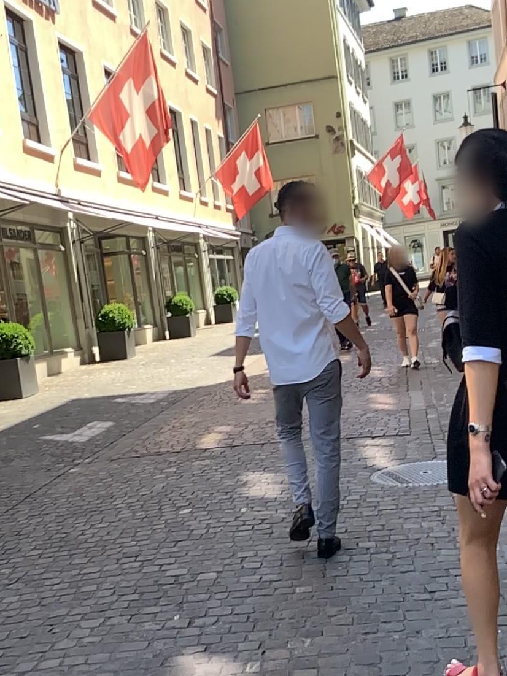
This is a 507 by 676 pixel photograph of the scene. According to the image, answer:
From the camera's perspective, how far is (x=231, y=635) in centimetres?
370

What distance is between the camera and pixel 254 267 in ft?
15.1

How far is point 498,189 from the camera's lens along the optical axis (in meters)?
2.56

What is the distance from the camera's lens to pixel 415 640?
3511 mm

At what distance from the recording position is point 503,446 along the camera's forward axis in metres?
2.53

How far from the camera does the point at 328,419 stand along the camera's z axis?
178 inches

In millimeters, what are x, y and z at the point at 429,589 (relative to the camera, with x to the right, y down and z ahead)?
(741, 1056, 4057)

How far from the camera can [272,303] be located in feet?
14.8

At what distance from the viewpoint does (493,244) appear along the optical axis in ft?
8.18

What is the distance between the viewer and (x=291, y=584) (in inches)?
166
